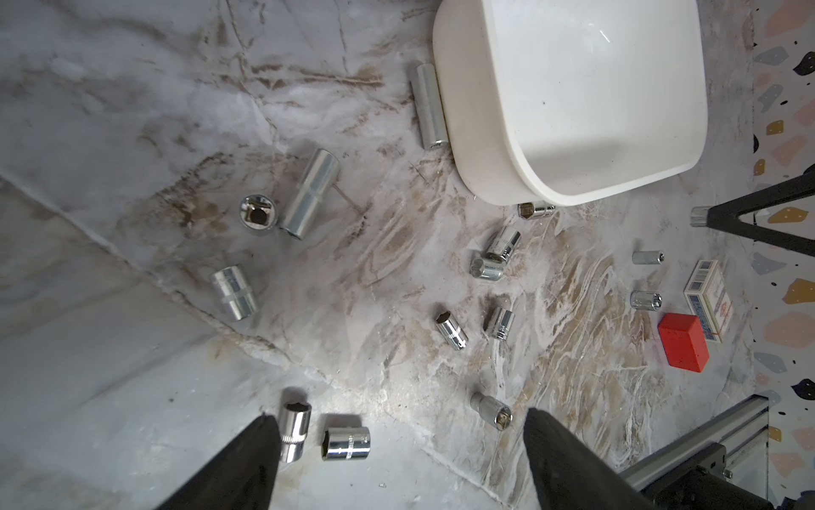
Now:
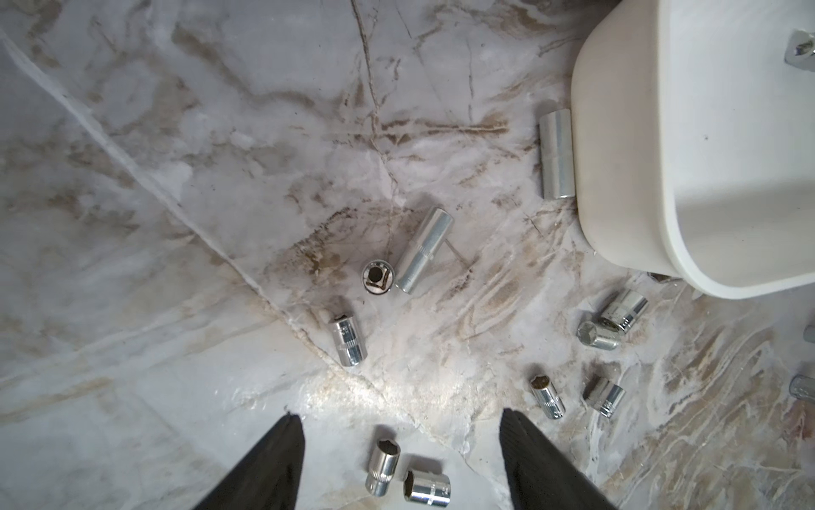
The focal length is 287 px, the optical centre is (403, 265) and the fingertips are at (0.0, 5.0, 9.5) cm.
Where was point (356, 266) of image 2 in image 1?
[239, 216]
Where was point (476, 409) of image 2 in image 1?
[388, 355]
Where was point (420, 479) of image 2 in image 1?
[336, 435]
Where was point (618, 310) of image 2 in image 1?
[499, 244]
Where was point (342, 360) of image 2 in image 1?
[230, 317]
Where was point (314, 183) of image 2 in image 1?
[175, 125]
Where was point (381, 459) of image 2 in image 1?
[291, 421]
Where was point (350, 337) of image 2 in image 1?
[234, 288]
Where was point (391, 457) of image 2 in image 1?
[301, 416]
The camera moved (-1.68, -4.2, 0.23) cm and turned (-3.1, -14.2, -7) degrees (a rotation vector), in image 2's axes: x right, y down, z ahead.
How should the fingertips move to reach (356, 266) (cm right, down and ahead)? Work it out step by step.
Match in image 1: (239, 216)
Lens distortion: small
Corrected for the turn = (239, 216) rotated by (3.1, 14.2, 7) degrees = (329, 191)
Disparity in y = 191 - 266 = -75 px
Pixels from centre = 191 - 265 = -74 px
Depth = (focal length * move down - pixels from centre * move ahead) / disparity = (287 * (-4.2) - (-74) * 0.23) / (-75) = (-1205.4 - (-17.02)) / (-75) = -1188.38 / (-75) = 15.8 cm
Right of the camera = (x - centre x) * depth / focal length = (356 - 403) * 15.8 / 287 = -2.6 cm
Down from the camera = (y - centre y) * depth / focal length = (266 - 265) * 15.8 / 287 = 0.1 cm
From the fingertips = (right, down, depth) - fingertips = (-2.6, 0.1, 15.8) - (0.0, 5.0, 9.5) = (-2.6, -4.9, 6.3) cm
Between the fingers? no
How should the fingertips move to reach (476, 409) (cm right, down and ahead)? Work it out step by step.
Match in image 1: (388, 355)
Lens distortion: small
Corrected for the turn = (388, 355) rotated by (3.1, 14.2, 7) degrees = (449, 341)
Disparity in y = 341 - 409 = -68 px
Pixels from centre = 341 - 265 = 76 px
Depth = (focal length * move down - pixels from centre * move ahead) / disparity = (287 * (-4.2) - 76 * 0.23) / (-68) = (-1205.4 - 17.48) / (-68) = -1222.88 / (-68) = 18.0 cm
Right of the camera ≈ 4.7 cm
Down from the camera ≈ 8.5 cm
From the fingertips = (right, down, depth) - fingertips = (4.7, 8.5, 18.0) - (0.0, 5.0, 9.5) = (4.7, 3.5, 8.5) cm
Between the fingers? no
